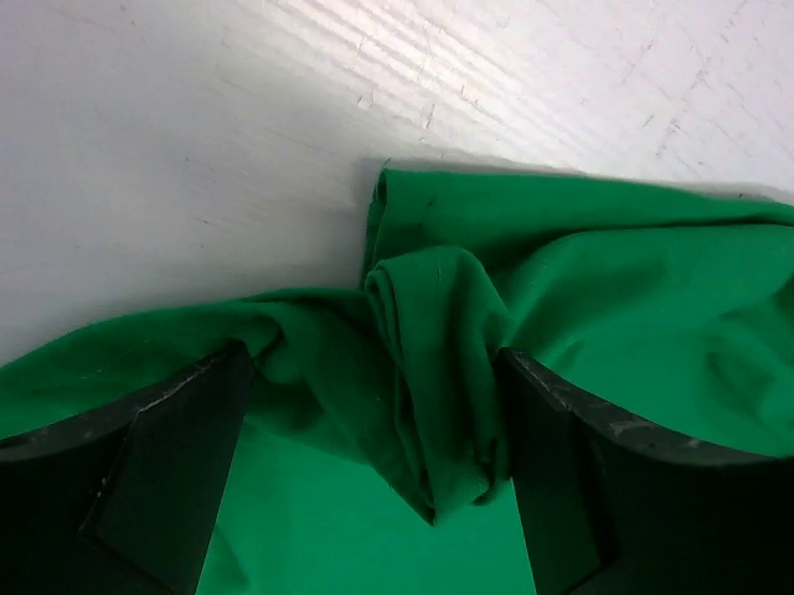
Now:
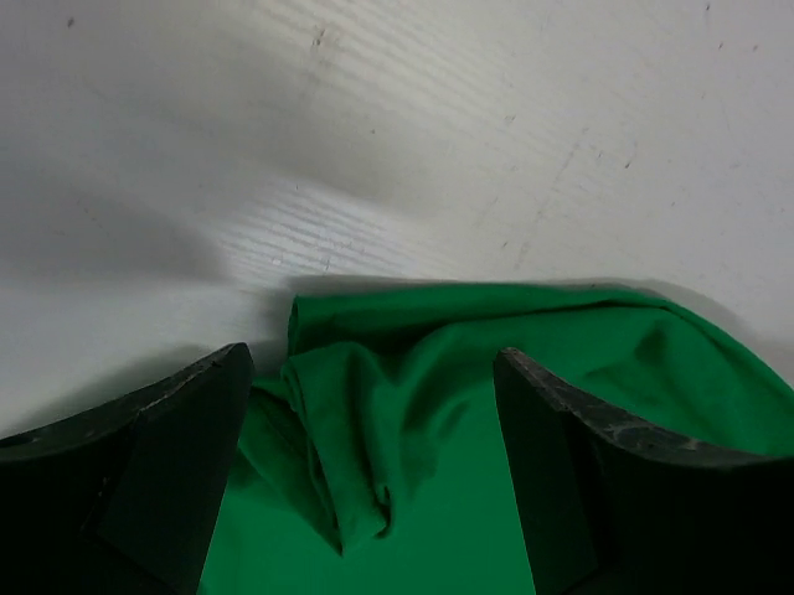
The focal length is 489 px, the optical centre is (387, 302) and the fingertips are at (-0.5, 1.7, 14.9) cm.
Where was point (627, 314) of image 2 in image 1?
[778, 236]
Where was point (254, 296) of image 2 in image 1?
[332, 155]
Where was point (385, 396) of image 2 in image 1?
[493, 322]
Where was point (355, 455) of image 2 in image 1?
[454, 396]
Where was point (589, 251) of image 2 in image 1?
[747, 142]
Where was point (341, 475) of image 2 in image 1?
[436, 420]
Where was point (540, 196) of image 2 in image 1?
[704, 46]
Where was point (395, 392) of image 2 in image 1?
[504, 318]
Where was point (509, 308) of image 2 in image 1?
[643, 214]
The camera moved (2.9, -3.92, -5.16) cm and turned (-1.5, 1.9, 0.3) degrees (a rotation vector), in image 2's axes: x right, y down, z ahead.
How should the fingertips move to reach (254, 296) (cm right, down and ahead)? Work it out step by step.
Match in image 1: (332, 155)
Lens distortion: small
Corrected for the turn = (332, 155) rotated by (1.5, -1.9, -0.3) degrees = (314, 141)
Shift in y = 141 - 296 = -155 px
Pixels from centre = 141 - 302 = -161 px
Depth = (focal length * move down - pixels from centre * move ahead) / shift = (489 * (-3.92) - (-161) * (-5.16)) / (-155) = (-1916.88 - 830.76) / (-155) = -2747.64 / (-155) = 17.7 cm
Right of the camera = (x - centre x) * depth / focal length = (254 - 387) * 17.7 / 489 = -4.8 cm
Down from the camera = (y - centre y) * depth / focal length = (296 - 302) * 17.7 / 489 = -0.2 cm
Offset = (right, down, depth) - fingertips = (-4.8, -0.2, 17.7) - (-0.5, 1.7, 14.9) = (-4.3, -1.9, 2.8) cm
Would the fingertips close on that exact spot? no
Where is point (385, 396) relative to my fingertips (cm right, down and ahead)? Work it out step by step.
Match in image 1: (493, 322)
Lens distortion: small
Corrected for the turn = (493, 322) rotated by (1.5, -1.9, -0.3) degrees = (476, 309)
Shift in x = 476 - 385 = 91 px
Pixels from centre = 476 - 387 = 89 px
Depth = (focal length * move right - pixels from centre * move ahead) / shift = (489 * 2.9 - 89 * (-5.16)) / 91 = (1418.1 - (-459.24)) / 91 = 1877.34 / 91 = 20.6 cm
Right of the camera = (x - centre x) * depth / focal length = (385 - 387) * 20.6 / 489 = -0.1 cm
Down from the camera = (y - centre y) * depth / focal length = (396 - 302) * 20.6 / 489 = 4.0 cm
Offset = (right, down, depth) - fingertips = (-0.1, 4.0, 20.6) - (-0.5, 1.7, 14.9) = (0.4, 2.3, 5.7) cm
Would the fingertips close on that exact spot? no
